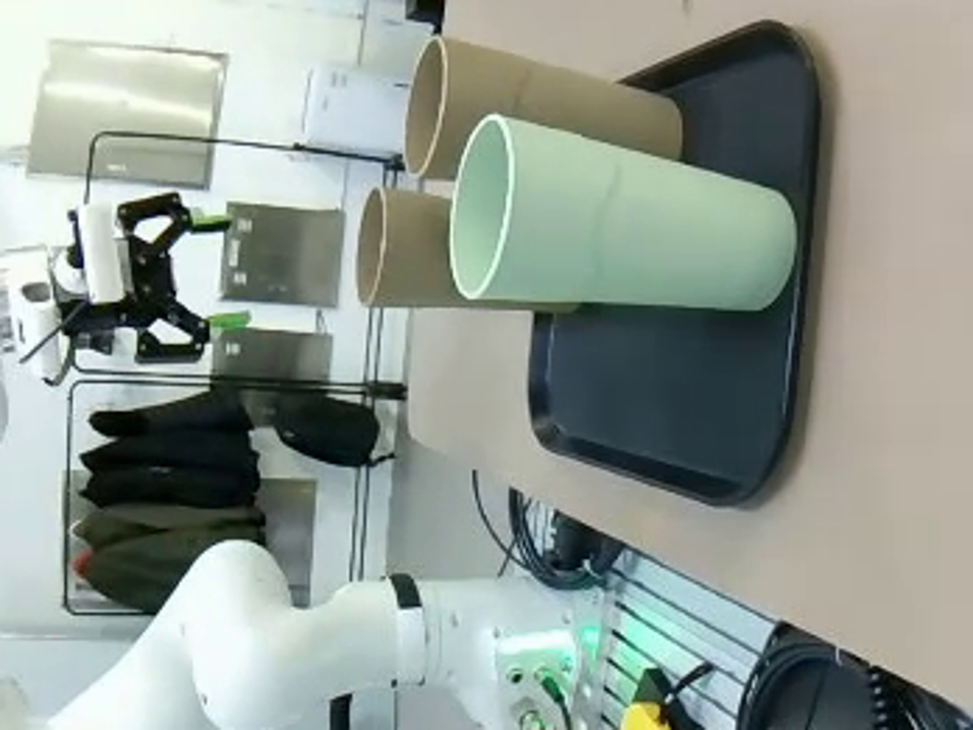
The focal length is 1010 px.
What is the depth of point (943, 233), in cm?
39.7
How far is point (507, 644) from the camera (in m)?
1.003
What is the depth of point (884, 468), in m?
0.433
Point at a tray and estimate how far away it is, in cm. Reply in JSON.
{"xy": [689, 376], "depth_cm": 59.0}
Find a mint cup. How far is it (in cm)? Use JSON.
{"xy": [619, 233], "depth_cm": 45.0}
